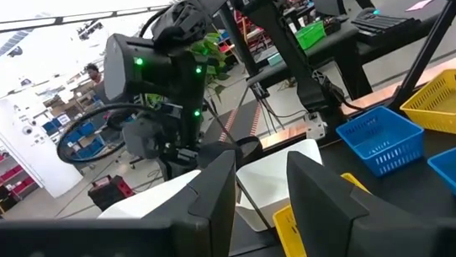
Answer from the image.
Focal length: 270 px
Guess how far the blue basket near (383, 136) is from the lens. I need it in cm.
57.4
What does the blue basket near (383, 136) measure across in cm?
12.8
